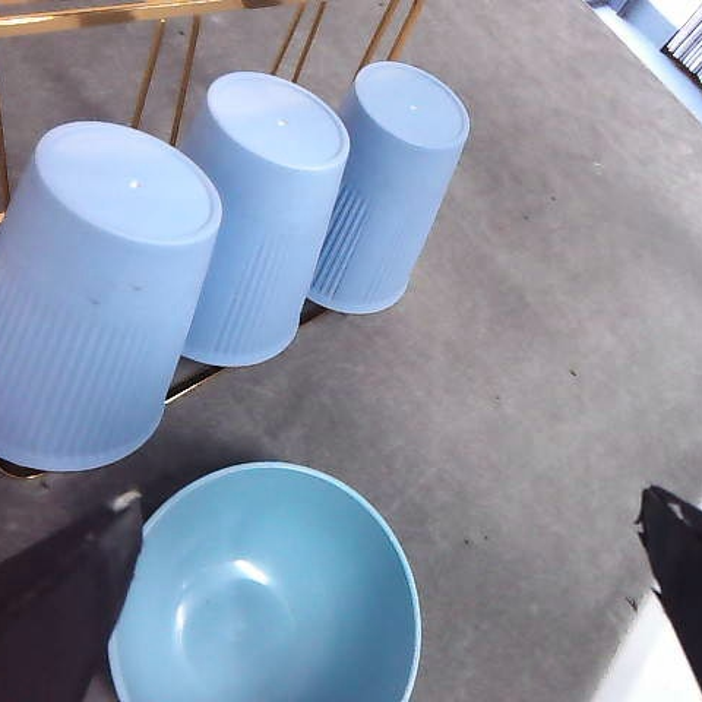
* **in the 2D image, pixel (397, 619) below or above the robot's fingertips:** below
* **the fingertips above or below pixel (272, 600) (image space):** above
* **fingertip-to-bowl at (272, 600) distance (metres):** 0.199
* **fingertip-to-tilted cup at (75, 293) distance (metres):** 0.137
